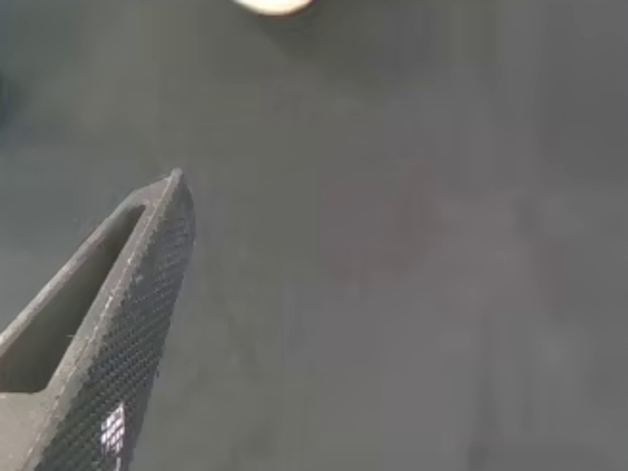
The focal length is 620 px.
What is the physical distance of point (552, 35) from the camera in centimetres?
29.2

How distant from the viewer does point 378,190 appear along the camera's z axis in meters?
0.299

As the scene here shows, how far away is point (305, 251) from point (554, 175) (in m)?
0.125

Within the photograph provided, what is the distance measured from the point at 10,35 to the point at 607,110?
11.85 inches

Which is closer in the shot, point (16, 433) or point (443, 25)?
point (16, 433)

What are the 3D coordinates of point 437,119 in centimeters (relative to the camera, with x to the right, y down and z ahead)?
(6.0, -5.6, 29.7)

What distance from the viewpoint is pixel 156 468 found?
1.003 feet

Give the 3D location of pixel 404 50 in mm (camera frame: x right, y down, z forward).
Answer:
(45, -91, 302)

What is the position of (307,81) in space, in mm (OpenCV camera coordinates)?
(-3, -76, 308)

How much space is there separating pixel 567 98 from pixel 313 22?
13.0cm

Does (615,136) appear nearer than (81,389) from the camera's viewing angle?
No

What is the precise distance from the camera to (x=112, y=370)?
91 millimetres

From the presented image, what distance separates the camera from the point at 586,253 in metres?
0.283

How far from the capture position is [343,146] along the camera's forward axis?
0.303 m

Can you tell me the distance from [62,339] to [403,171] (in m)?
0.225

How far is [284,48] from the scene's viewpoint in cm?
31.1

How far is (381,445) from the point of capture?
0.952 ft

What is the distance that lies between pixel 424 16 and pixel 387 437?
204mm

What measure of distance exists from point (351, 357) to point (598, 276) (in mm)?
123

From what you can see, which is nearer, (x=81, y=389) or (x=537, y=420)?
(x=81, y=389)

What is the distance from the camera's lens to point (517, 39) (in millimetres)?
294
